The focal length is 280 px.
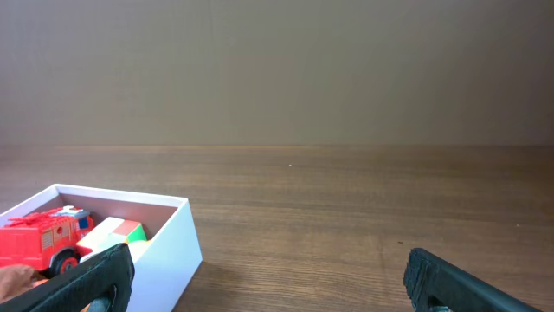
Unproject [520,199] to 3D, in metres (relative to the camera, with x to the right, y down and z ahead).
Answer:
(0.368, 0.067, 0.415)

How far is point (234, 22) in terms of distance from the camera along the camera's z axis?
1.735ft

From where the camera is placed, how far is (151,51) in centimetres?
57.8

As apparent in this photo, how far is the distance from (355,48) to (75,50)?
0.586m

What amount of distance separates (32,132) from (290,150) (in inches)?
26.47

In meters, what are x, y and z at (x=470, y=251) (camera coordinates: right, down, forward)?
(0.233, 0.115, 0.331)

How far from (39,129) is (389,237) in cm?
84.7

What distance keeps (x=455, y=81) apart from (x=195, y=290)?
0.556m

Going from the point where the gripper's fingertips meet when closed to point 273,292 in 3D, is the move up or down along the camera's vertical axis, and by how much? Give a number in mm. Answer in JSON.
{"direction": "down", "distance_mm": 111}

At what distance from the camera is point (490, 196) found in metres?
0.426

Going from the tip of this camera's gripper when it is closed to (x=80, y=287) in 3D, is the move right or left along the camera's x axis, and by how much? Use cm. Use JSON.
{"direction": "left", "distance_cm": 4.8}

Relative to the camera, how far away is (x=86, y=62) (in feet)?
2.002

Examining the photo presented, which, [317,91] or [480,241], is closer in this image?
[480,241]

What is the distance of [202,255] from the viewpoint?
35.1 centimetres

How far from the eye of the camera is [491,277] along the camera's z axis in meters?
0.298

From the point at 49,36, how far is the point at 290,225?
0.645 meters

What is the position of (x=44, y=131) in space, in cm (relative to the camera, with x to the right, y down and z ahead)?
(-59.0, -6.1, 71.3)

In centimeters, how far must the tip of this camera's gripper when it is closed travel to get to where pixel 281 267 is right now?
25.2

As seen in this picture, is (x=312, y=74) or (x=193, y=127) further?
(x=193, y=127)

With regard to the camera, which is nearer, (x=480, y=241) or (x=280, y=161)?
(x=480, y=241)

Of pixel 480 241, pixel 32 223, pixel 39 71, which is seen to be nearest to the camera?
pixel 32 223

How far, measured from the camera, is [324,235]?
1.219ft

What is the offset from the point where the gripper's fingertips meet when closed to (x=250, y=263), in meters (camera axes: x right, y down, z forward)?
(-0.028, 0.094, 0.240)

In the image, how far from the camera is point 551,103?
1.692 feet

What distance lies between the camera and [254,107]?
0.603 m

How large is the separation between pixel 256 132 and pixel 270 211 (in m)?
0.249

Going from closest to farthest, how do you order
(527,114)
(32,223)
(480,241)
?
(32,223), (480,241), (527,114)
